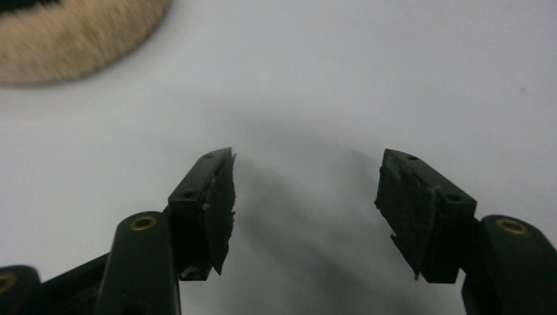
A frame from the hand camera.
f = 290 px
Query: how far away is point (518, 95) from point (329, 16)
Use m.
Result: Approximately 0.109 metres.
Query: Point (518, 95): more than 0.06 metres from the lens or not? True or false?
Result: True.
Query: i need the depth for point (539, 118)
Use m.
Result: 0.139 metres.
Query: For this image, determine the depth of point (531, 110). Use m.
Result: That's 0.141 metres.
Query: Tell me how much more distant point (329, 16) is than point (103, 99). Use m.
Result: Something like 0.028 metres.
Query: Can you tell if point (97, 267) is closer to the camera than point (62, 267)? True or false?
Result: True.
